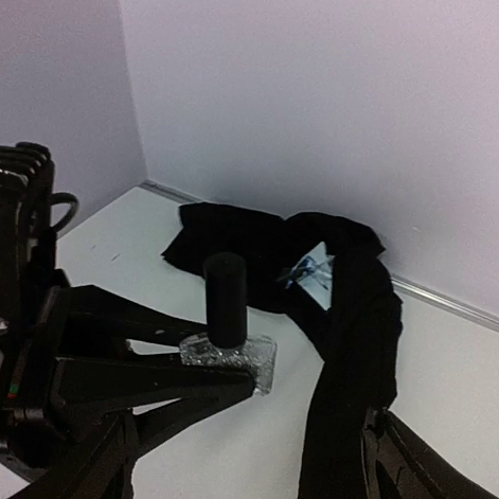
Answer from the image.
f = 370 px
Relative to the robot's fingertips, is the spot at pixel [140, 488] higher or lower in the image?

lower

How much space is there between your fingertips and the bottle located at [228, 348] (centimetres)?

5.0 centimetres

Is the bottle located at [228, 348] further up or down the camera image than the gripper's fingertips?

up

